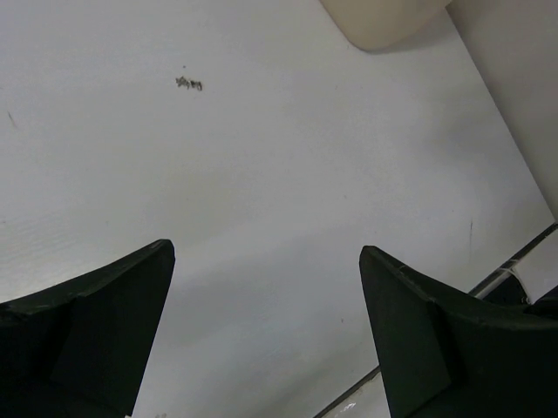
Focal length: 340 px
Question: How far off is pixel <317, 273> from pixel <527, 239>?
1. 674mm 2. 419mm
Answer: 2

Question: What distance separates pixel <408, 210> from the camera?
1. 475mm 2. 3560mm 3. 929mm 4. 1819mm
Answer: 1

Question: What's the depth to pixel <373, 40>?
1. 272mm 2. 498mm
Answer: 2

Question: How far away from the viewer does pixel <317, 273> sit?
1. 784mm 2. 392mm
Answer: 2

Question: I want to know how far pixel <527, 239> is from the camera.
1. 574mm 2. 833mm
Answer: 1

Question: Pixel <186, 49> is how far from the camera?
1. 396mm 2. 672mm
Answer: 1

Question: Compute the depth of pixel <416, 173> in camera coordinates.
1. 773mm 2. 209mm 3. 323mm 4. 500mm
Answer: 4

Question: Need depth of pixel <384, 27> from the camera.
1. 470mm 2. 1020mm 3. 692mm
Answer: 1

